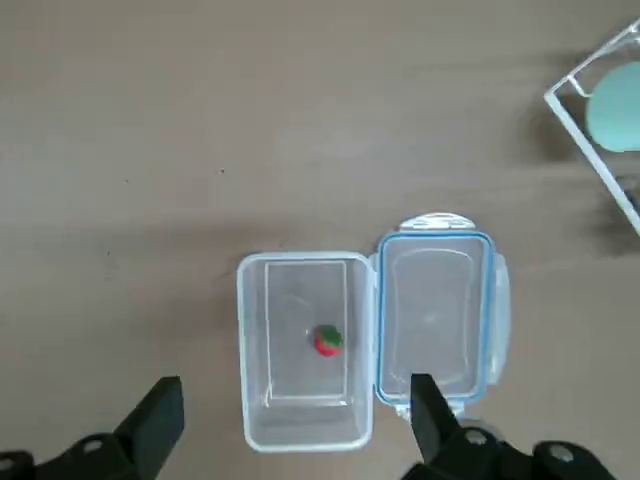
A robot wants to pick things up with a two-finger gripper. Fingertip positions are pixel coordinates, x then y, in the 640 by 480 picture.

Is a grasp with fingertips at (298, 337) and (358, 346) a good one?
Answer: No

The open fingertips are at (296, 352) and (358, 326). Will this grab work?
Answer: No

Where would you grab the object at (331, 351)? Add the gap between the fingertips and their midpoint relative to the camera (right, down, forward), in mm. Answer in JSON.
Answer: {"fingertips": [[327, 367], [330, 314]], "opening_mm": 63, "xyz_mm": [8, 113, 440]}

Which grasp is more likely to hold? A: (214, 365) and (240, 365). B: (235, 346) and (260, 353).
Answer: B

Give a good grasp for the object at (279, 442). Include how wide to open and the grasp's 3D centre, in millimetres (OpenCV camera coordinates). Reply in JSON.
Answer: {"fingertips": [[234, 346], [261, 346]], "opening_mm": 28, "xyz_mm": [-77, 110, 407]}

